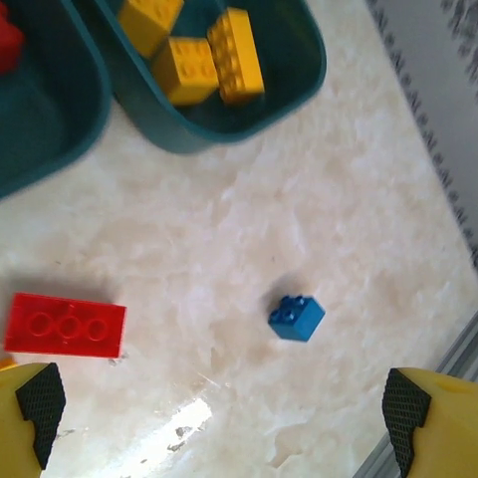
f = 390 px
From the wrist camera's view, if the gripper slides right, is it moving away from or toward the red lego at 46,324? away from
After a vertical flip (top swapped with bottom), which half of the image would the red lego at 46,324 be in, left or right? left
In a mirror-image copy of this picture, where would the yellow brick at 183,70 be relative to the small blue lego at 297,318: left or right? right
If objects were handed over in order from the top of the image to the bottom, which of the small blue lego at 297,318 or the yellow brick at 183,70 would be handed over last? the small blue lego
